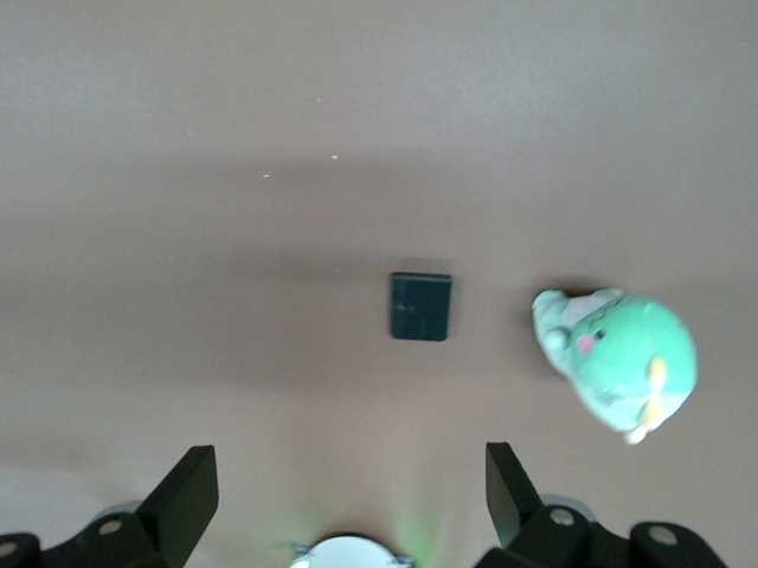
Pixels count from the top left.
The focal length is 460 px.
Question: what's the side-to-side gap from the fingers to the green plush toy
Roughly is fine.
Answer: 215 mm to the right

